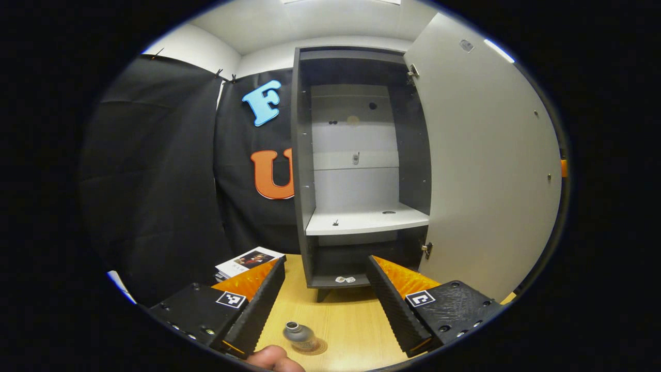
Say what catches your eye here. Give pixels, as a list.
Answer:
- table [346, 325]

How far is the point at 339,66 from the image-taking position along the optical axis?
0.405 meters

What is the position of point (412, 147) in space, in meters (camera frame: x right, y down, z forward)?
(0.280, -0.152, 0.477)

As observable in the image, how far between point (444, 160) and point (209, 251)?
3.684 feet

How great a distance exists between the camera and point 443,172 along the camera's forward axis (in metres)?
0.323

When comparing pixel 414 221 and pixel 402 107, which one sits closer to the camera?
pixel 414 221

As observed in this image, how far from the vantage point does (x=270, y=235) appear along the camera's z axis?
82.2cm

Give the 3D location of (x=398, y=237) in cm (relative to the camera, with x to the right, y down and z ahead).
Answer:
(29.7, 23.5, 61.5)

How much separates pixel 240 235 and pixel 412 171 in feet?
3.084

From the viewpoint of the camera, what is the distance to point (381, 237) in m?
0.641

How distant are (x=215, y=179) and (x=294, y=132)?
2.423 ft

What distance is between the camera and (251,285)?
8.8cm

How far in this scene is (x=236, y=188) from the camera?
31.81 inches

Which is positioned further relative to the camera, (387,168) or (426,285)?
(387,168)

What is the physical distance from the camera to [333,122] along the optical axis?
0.608 meters

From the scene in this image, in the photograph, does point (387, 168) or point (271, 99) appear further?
point (271, 99)

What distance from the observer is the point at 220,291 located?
66 millimetres

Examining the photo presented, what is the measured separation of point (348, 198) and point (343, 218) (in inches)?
7.44
